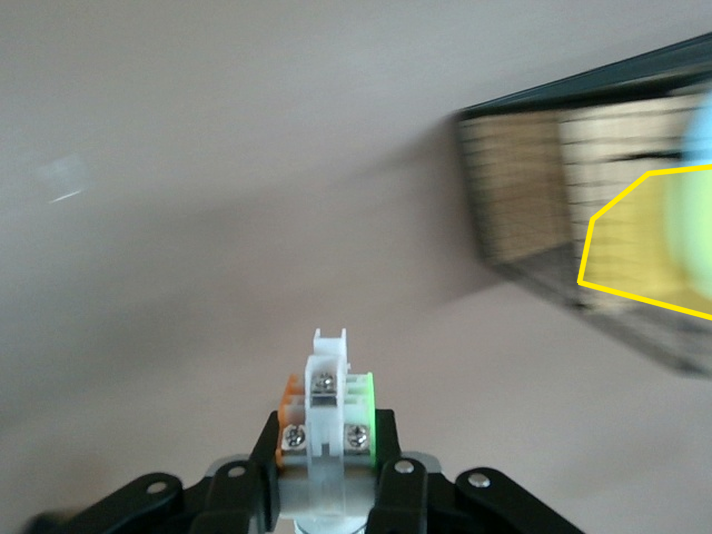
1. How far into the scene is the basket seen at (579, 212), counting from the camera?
27.9 centimeters.
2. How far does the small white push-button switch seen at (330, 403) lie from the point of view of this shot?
12.8 centimeters.
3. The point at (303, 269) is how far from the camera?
42.4 centimeters.
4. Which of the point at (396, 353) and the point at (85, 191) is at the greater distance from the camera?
The point at (396, 353).
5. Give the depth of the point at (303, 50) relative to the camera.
36.6 centimeters.
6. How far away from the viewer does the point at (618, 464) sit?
59.8 centimeters.
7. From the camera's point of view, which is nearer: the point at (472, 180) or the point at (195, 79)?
The point at (195, 79).
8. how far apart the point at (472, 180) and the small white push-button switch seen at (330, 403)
35.1 centimeters.
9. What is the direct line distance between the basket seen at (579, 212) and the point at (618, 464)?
49.4 centimeters.
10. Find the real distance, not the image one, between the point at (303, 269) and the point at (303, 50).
19.6 centimeters.
